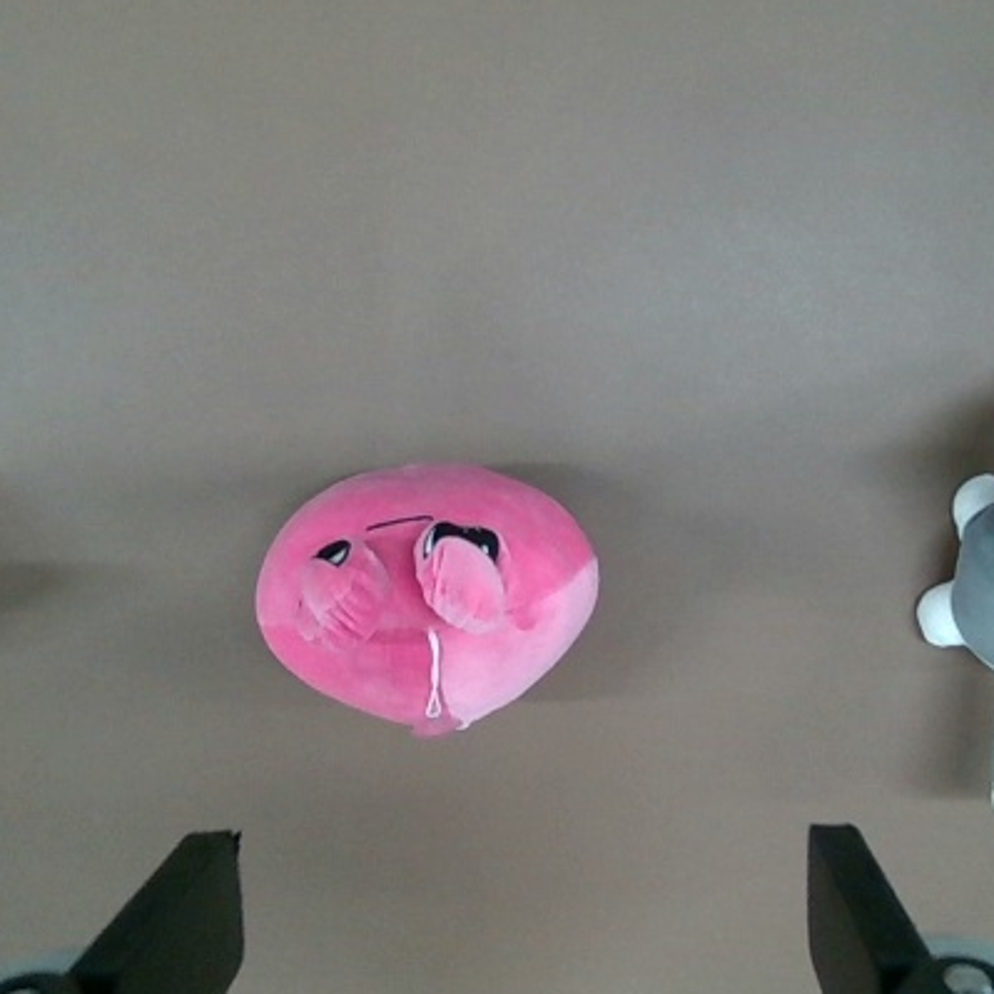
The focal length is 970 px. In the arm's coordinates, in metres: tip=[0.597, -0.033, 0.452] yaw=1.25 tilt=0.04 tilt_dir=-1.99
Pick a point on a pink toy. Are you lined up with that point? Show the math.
Pink toy: at (427, 599)
Spot straight below the gripper: (591, 507)
Gap right in the image ≈ -0.071 m
Gap up in the image ≈ -0.018 m
Image right, in the arm's axes = (cos(yaw), sin(yaw)) = (cos(1.25), sin(1.25)) = (0.315, 0.949)
Image up, in the arm's axes = (-sin(yaw), cos(yaw)) = (-0.949, 0.315)
Move = gap right × image right + gap up × image up = -0.071 × (0.315, 0.949) + (-0.018) × (-0.949, 0.315) = (-0.005, -0.073) m
New position = tip + move = (0.597, -0.033) + (-0.005, -0.073) = (0.592, -0.106) m
Distance to move = √((-0.005)² + (-0.073)²) = 0.073 m
Lined up (within 0.02 m)? 0.073 ≥ 0.02, so no
